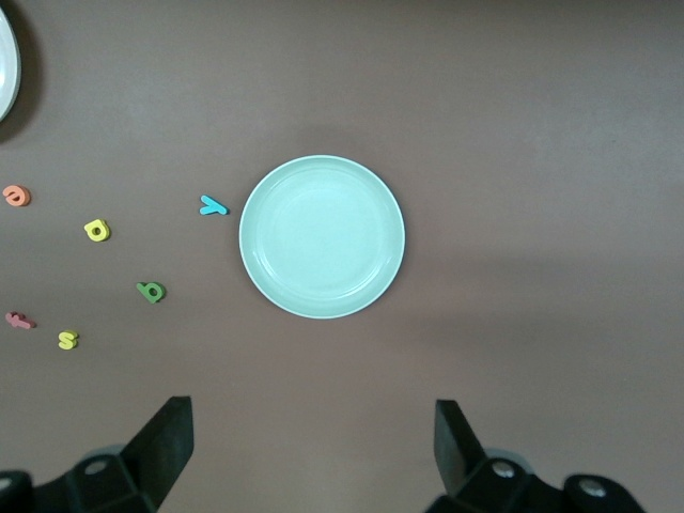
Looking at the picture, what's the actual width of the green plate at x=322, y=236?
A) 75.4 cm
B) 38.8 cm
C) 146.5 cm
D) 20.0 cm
D)
